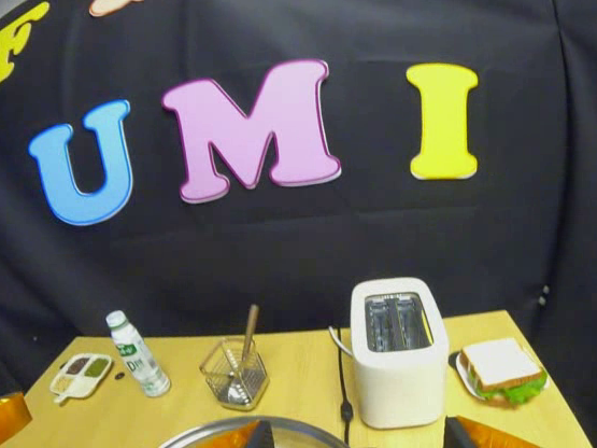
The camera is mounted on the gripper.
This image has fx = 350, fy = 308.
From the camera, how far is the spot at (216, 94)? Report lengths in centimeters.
around 70.8 centimeters
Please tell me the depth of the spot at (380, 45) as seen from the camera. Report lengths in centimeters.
around 66.1 centimeters
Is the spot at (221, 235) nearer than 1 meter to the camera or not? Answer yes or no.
yes
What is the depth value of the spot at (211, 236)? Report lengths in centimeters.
around 79.3 centimeters
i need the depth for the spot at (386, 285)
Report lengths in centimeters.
around 54.2 centimeters
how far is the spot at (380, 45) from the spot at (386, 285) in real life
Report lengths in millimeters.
around 583 millimeters
